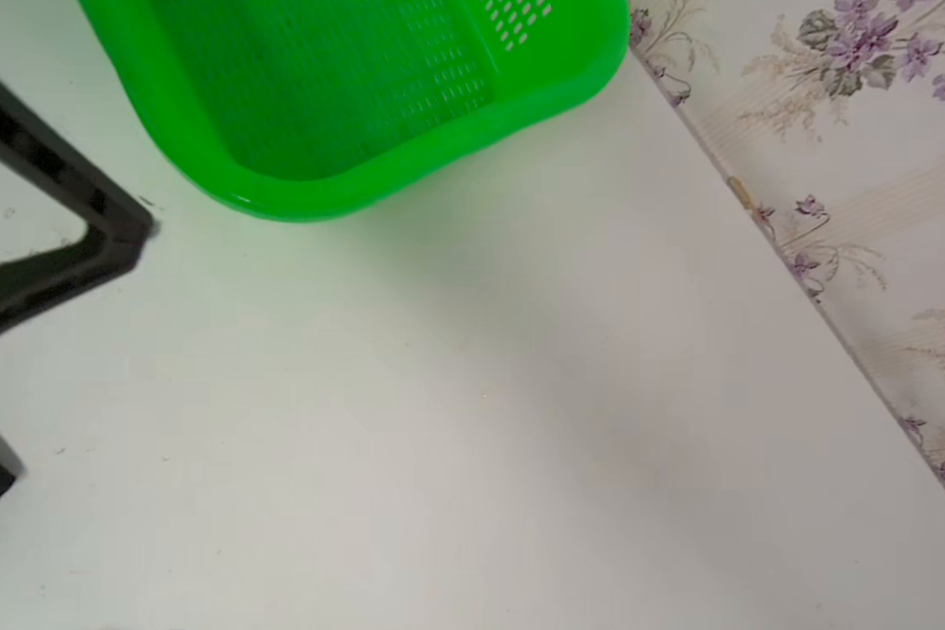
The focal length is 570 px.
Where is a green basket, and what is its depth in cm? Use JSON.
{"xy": [314, 69], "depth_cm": 34.8}
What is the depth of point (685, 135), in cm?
45.5
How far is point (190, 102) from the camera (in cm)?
23.0
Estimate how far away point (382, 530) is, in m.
0.320
